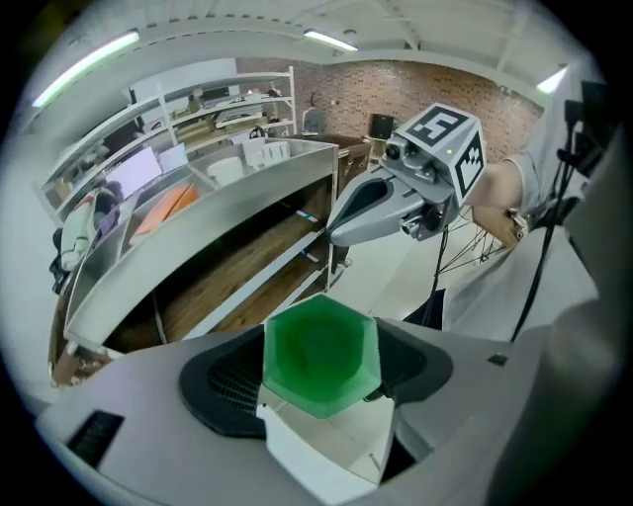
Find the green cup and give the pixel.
(322, 346)
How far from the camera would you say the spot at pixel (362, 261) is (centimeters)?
approximately 135.3 cm
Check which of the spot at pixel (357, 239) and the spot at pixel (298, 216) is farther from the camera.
the spot at pixel (298, 216)
